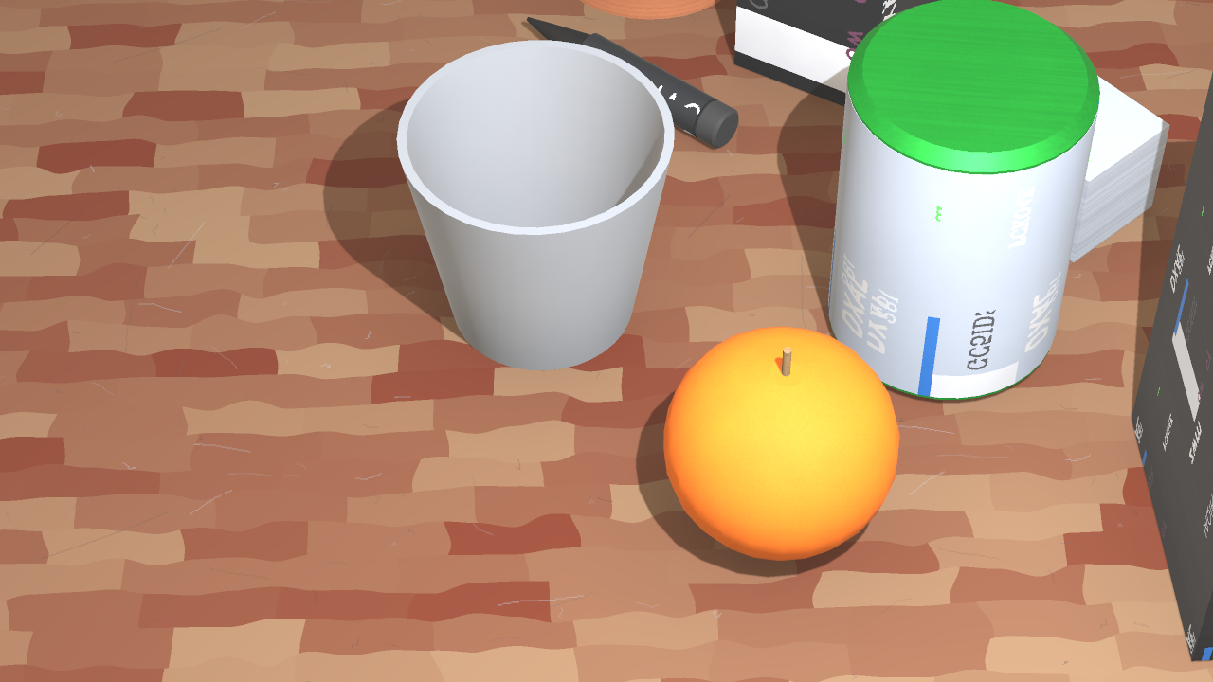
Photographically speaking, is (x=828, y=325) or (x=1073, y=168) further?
(x=828, y=325)

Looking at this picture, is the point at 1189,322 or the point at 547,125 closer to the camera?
the point at 1189,322

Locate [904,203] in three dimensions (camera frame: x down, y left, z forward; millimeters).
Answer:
(-40, -87, 735)

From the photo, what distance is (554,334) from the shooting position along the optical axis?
790 mm

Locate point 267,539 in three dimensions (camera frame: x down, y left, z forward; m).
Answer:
(0.061, 0.103, 0.765)

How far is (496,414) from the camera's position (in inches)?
31.35

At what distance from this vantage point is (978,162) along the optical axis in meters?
0.716

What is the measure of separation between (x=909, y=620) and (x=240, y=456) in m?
0.214

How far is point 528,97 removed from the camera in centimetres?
80.7

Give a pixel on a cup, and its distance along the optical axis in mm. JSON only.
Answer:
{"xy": [537, 170], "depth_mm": 826}

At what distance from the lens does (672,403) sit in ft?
2.437

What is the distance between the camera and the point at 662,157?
2.500 feet

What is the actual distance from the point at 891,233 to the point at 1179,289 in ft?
0.281

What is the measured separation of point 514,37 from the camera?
912 mm

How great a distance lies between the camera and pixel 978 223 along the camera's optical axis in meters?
0.732

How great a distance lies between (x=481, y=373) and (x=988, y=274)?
0.168 metres

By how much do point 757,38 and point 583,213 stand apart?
0.338 ft

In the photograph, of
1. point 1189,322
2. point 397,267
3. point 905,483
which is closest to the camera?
point 1189,322
